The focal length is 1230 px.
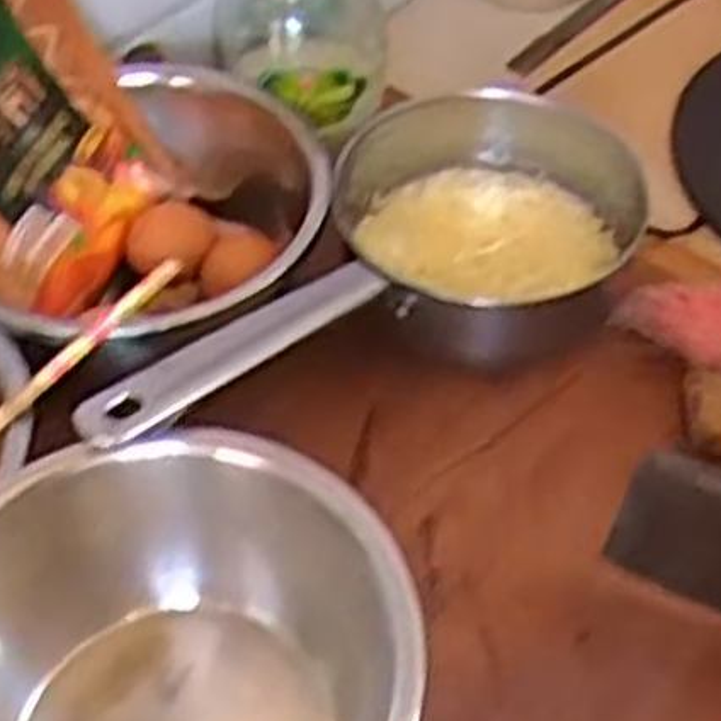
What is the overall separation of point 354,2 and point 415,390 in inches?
9.10

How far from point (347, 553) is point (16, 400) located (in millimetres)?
154

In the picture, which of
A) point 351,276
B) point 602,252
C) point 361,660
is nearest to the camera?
point 361,660

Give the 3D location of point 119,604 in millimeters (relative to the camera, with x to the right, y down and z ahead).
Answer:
(-103, 104, 540)

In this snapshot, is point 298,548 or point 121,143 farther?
point 121,143

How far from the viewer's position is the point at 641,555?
55.1 centimetres

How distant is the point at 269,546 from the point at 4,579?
10.9 centimetres

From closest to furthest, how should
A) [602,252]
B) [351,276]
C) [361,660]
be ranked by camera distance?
[361,660] < [351,276] < [602,252]

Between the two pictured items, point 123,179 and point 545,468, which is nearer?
point 545,468

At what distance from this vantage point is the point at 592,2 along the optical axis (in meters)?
0.873

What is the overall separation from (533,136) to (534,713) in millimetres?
312

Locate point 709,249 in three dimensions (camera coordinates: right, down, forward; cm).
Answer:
(20.3, -6.4, 70.4)

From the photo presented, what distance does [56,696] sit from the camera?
527 millimetres

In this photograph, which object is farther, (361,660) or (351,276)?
(351,276)

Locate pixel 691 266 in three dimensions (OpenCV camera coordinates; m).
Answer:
(0.189, -0.054, 0.693)

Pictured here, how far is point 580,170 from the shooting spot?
682mm

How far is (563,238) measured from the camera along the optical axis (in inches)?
26.16

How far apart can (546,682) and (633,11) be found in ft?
1.699

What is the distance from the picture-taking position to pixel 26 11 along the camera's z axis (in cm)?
62.1

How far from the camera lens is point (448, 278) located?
2.112ft

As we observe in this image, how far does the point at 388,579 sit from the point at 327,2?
373 mm

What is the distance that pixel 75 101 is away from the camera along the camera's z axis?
0.655 metres

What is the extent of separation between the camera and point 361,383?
2.065 feet
